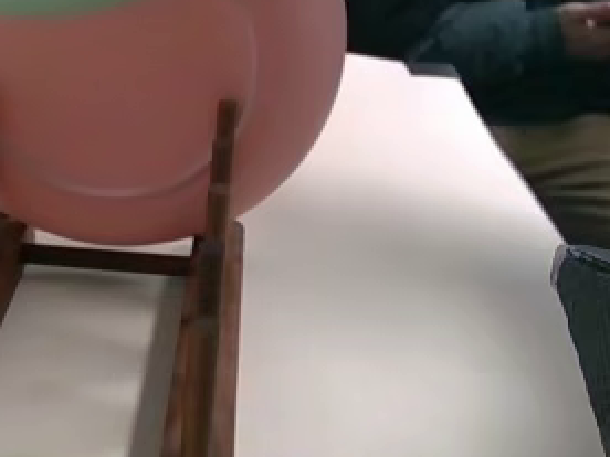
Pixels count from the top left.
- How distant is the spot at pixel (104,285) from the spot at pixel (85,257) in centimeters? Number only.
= 1.8
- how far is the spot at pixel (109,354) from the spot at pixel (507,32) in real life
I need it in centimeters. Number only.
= 83.2
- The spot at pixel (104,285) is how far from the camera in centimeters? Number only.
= 38.2
